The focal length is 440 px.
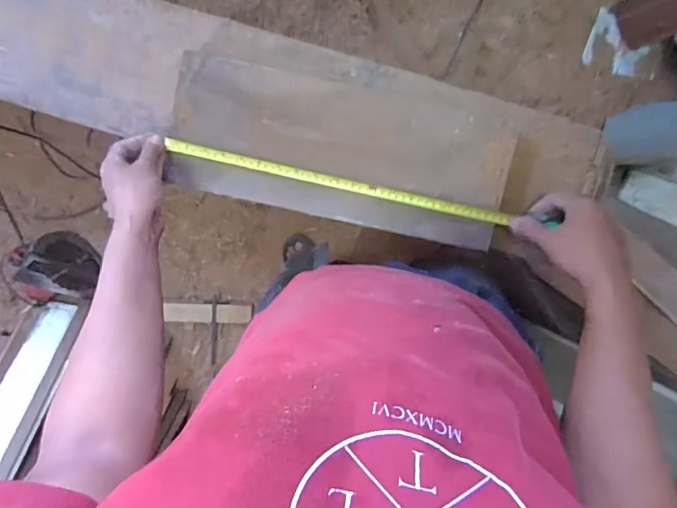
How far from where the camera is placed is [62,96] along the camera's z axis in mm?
650

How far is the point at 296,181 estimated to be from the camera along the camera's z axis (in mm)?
597

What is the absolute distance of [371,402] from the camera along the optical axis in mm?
247

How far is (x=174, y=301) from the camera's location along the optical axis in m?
1.41

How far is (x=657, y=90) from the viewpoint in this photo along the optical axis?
1161mm

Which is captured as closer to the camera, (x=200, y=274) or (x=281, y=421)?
(x=281, y=421)

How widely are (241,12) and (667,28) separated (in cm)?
103.7

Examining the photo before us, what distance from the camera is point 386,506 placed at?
19.7 cm

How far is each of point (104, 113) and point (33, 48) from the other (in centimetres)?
13.3

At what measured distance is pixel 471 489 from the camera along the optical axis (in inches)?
8.26

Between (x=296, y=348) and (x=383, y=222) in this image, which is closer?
(x=296, y=348)

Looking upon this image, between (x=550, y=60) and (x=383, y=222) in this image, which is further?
(x=550, y=60)

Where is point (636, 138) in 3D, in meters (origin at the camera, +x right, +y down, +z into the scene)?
(0.760, -0.295, 1.135)

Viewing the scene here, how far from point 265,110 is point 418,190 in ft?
0.76

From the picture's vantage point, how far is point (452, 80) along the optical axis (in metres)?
1.16

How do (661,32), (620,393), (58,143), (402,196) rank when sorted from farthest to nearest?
1. (58,143)
2. (661,32)
3. (402,196)
4. (620,393)

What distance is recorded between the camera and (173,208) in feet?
4.45

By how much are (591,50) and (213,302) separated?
50.55 inches

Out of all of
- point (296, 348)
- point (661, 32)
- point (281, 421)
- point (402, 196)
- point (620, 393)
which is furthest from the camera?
point (661, 32)

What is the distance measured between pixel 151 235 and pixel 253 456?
0.38 metres

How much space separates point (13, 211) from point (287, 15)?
40.26 inches

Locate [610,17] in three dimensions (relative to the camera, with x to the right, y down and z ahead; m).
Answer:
(0.693, -0.602, 1.132)

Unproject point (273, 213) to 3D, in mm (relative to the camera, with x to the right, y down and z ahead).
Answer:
(-202, -125, 1379)
